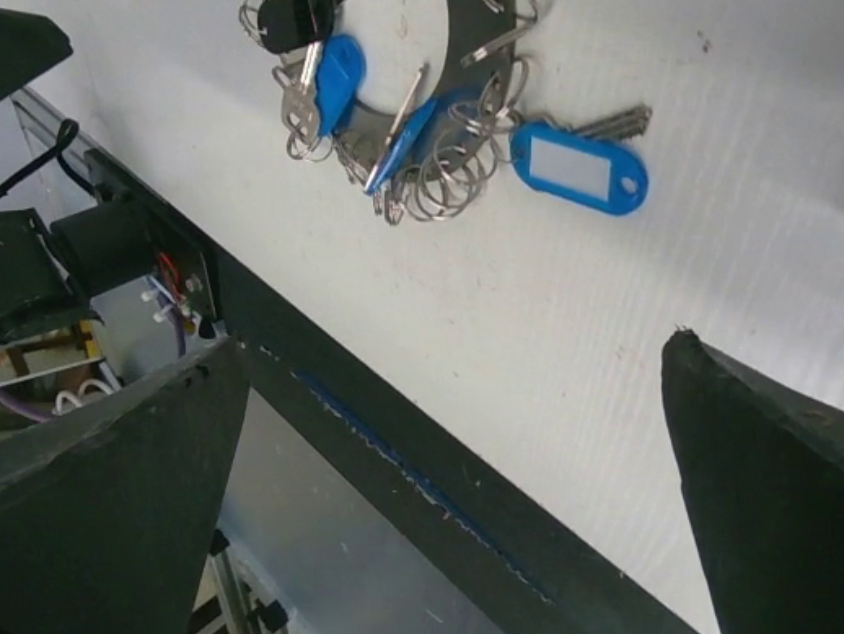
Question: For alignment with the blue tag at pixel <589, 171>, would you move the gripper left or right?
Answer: right

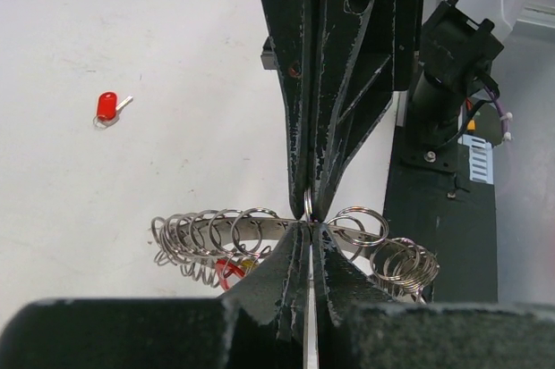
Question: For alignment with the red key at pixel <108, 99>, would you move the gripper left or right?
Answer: left

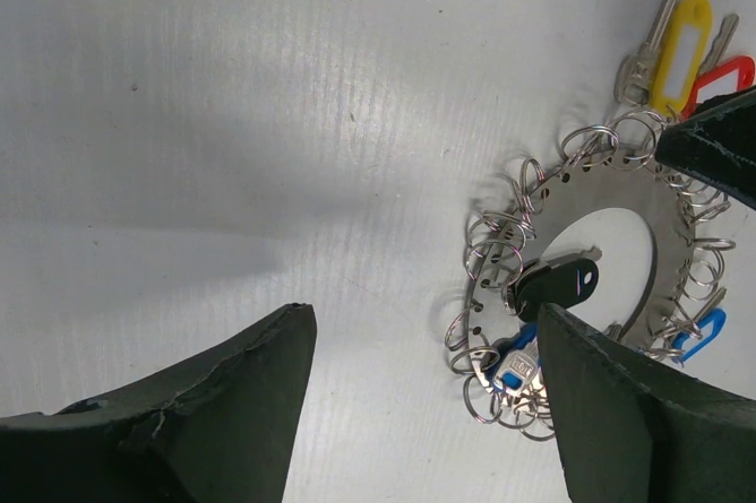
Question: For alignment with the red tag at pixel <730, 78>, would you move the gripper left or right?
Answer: right

